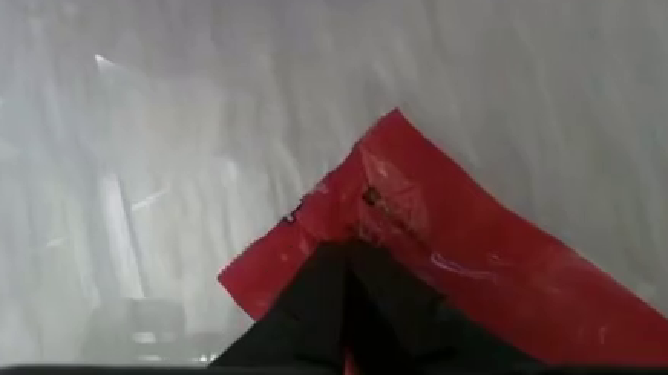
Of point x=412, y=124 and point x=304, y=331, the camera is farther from point x=412, y=124.
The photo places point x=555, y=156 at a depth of 0.09 m.
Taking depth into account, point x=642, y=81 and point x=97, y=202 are 0.10 m apart.
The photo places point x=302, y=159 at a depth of 0.09 m.
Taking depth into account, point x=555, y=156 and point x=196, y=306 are 0.07 m apart.
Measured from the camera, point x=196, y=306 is 0.09 m away.
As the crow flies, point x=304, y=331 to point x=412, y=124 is 0.04 m.
